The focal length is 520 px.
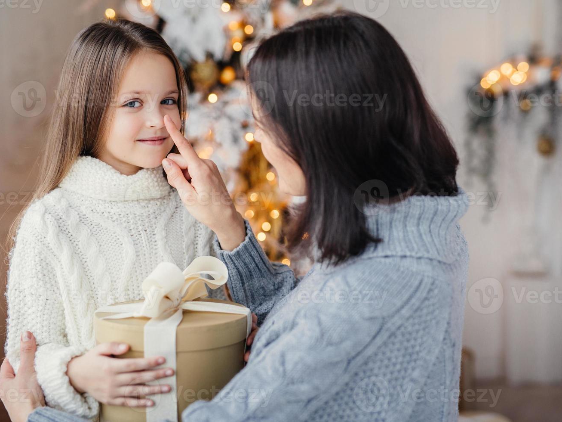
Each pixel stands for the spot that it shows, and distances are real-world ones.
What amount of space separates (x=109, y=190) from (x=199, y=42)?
1.37 meters

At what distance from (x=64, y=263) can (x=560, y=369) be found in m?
2.63

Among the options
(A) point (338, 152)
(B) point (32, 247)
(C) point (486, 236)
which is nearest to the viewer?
(A) point (338, 152)

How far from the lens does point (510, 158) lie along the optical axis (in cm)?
276

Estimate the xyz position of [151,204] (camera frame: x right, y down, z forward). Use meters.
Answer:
(-0.33, -0.02, 1.33)

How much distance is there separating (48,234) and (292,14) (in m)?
1.74

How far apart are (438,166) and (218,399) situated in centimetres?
55

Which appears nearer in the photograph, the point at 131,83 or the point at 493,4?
the point at 131,83

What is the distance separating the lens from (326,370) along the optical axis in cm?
79

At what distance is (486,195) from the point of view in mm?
2808

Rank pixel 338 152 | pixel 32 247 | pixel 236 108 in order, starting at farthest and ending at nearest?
1. pixel 236 108
2. pixel 32 247
3. pixel 338 152

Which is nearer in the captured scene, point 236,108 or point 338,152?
point 338,152

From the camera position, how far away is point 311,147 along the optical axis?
90 cm

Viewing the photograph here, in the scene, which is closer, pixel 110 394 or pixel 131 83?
pixel 110 394

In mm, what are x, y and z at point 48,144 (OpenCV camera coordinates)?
(-594, -171, 1346)

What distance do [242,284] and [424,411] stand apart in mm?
553

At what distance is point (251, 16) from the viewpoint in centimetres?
245

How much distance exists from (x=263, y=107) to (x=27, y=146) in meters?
1.92

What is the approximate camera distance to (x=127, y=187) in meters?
1.26

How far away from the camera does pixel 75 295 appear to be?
1.15m

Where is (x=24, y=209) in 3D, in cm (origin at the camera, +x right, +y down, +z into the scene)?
(-64, 0, 130)

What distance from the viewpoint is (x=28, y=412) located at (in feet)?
3.29

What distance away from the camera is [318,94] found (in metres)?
0.88
